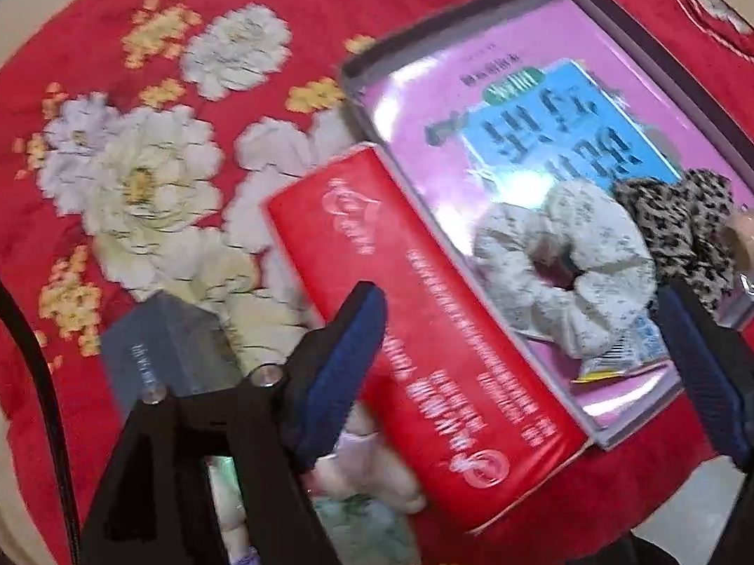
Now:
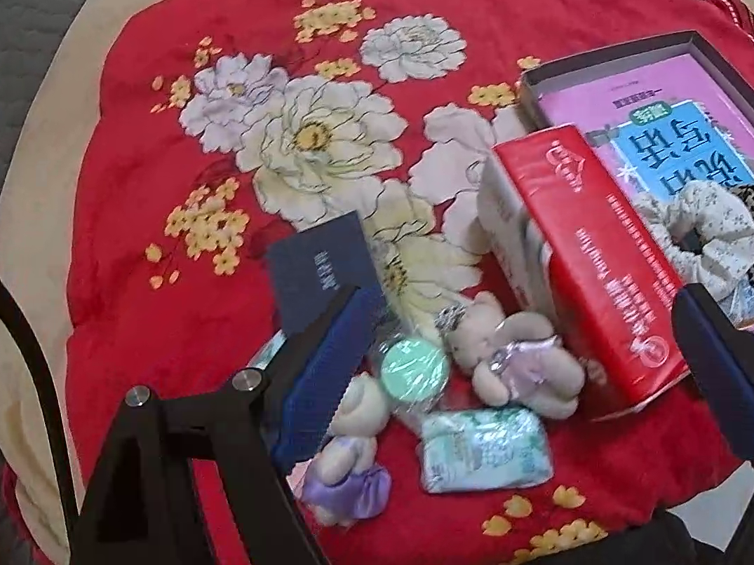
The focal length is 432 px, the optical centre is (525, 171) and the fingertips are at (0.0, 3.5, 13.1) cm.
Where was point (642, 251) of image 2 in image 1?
[461, 329]
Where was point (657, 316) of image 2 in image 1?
[488, 422]
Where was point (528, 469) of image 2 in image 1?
[392, 560]
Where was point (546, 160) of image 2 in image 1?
[325, 210]
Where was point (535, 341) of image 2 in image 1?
[360, 435]
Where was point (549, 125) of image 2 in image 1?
[367, 132]
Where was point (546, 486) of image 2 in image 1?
out of view
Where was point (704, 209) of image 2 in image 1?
[575, 228]
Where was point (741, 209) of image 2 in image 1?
[625, 228]
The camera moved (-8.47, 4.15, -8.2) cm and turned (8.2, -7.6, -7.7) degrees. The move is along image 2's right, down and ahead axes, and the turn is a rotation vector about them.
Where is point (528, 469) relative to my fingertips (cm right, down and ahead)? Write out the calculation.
In image 1: (392, 560)
Lens distortion: too large to triangulate
Depth ≈ 21.7 cm
Right of the camera ≈ 0.2 cm
Down from the camera ≈ 18.1 cm
From the fingertips = (right, down, depth) - fingertips = (0.2, 18.1, 21.7) - (0.0, 3.5, 13.1) = (0.2, 14.6, 8.6) cm
Would the fingertips close on that exact spot? no
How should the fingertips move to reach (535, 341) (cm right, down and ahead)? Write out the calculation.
In image 1: (360, 435)
Lens distortion: too large to triangulate
Depth ≈ 24.5 cm
Right of the camera ≈ 0.6 cm
Down from the camera ≈ 10.2 cm
From the fingertips = (right, down, depth) - fingertips = (0.6, 10.2, 24.5) - (0.0, 3.5, 13.1) = (0.6, 6.7, 11.4) cm
Would the fingertips close on that exact spot? no
